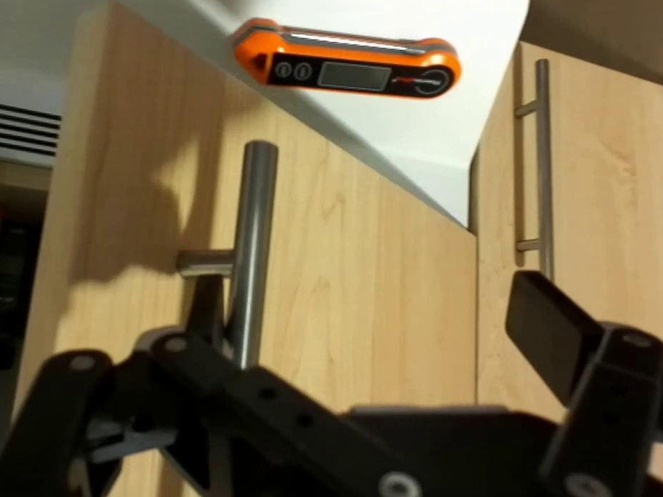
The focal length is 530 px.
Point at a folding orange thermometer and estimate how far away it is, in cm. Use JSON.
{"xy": [292, 57], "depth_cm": 34.1}
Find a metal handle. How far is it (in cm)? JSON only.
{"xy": [538, 106], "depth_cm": 47.2}
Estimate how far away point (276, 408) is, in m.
0.087
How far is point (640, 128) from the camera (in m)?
0.550
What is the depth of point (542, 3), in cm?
85.3
